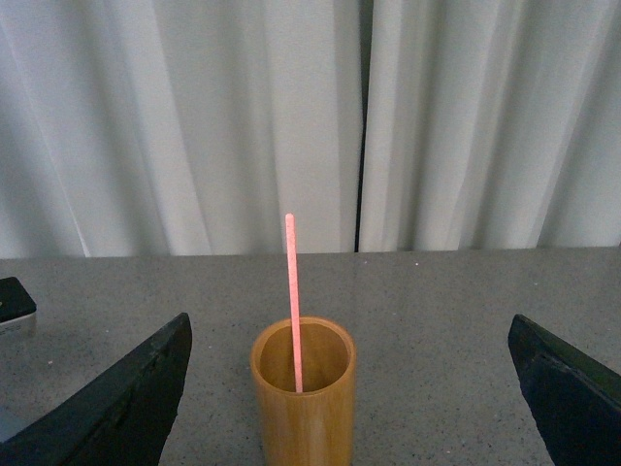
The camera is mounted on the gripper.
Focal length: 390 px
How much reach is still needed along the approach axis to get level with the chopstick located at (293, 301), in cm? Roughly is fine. 17 cm along the approach axis.
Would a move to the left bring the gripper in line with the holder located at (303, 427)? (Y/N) Y.
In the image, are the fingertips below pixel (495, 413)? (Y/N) N.
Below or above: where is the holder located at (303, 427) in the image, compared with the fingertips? The holder located at (303, 427) appears below the fingertips in the image.
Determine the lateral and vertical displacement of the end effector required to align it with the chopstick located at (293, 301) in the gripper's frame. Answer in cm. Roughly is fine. To line the gripper up with the chopstick located at (293, 301) in its own frame, it should move 2 cm left and 13 cm down.
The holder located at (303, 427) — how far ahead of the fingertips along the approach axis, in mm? The holder located at (303, 427) is 93 mm ahead.
